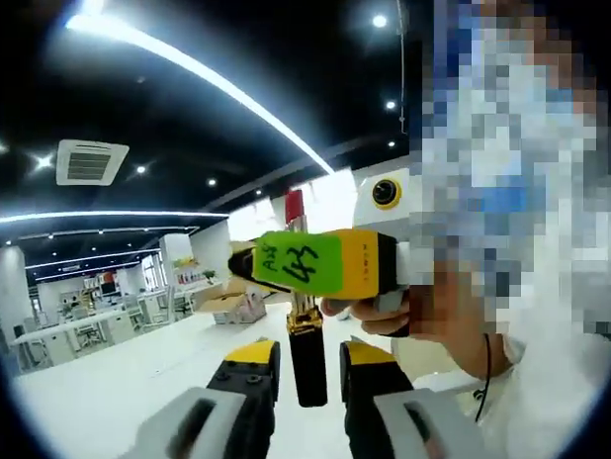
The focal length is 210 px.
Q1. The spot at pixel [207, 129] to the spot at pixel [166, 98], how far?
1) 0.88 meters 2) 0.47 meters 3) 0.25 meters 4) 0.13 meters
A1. 1

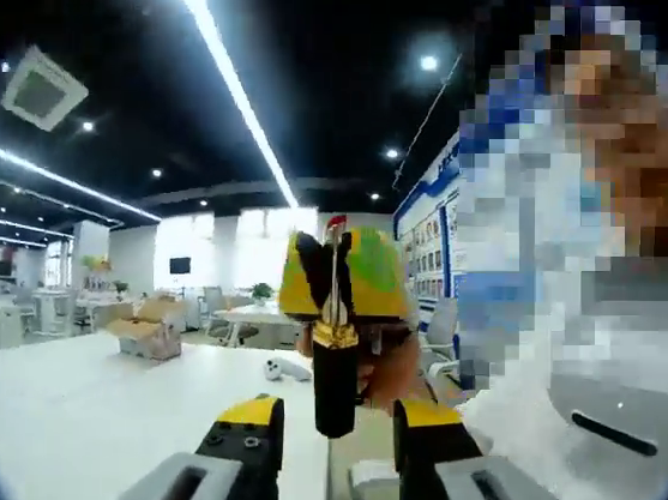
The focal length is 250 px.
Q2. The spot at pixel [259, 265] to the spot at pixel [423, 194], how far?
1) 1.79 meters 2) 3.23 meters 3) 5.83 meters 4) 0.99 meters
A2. 2

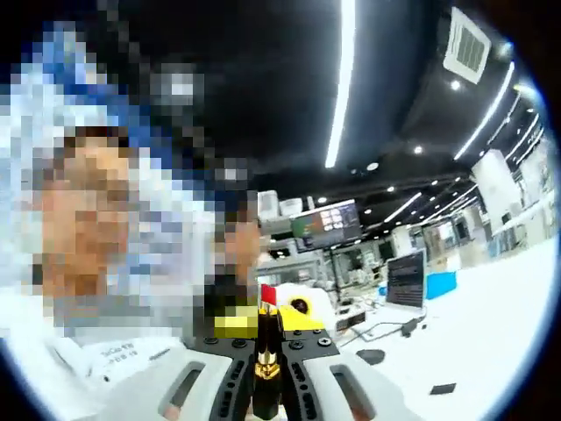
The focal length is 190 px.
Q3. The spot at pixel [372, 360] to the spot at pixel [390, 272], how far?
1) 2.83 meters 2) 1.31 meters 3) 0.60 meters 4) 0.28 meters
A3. 3

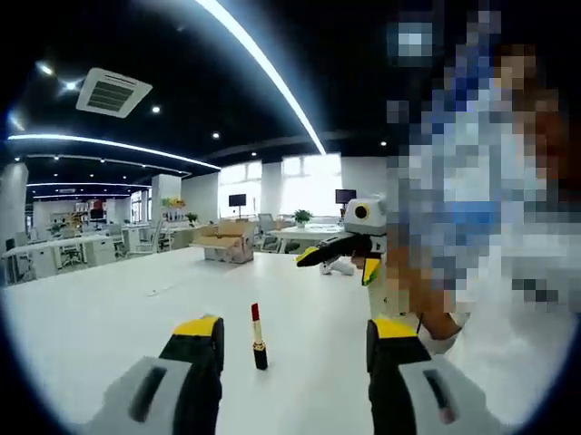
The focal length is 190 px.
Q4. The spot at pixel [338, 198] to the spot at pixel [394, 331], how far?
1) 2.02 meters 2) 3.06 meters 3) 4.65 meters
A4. 3

